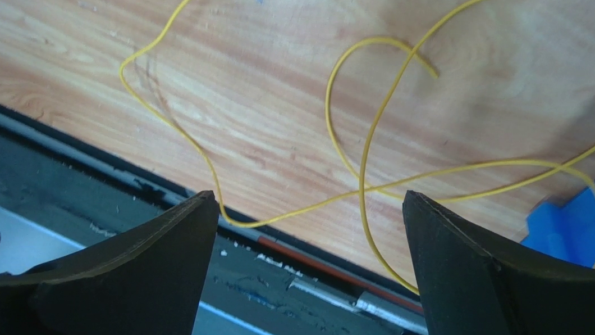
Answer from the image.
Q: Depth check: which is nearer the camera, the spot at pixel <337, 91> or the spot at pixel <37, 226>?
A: spot at pixel <337, 91>
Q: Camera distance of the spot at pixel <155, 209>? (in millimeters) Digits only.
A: 317
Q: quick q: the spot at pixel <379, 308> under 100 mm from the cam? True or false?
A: False
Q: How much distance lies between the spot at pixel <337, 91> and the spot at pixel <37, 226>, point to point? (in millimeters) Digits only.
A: 386
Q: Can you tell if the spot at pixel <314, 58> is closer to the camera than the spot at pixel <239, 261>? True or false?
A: True
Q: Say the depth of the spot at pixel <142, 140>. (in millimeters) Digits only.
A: 269
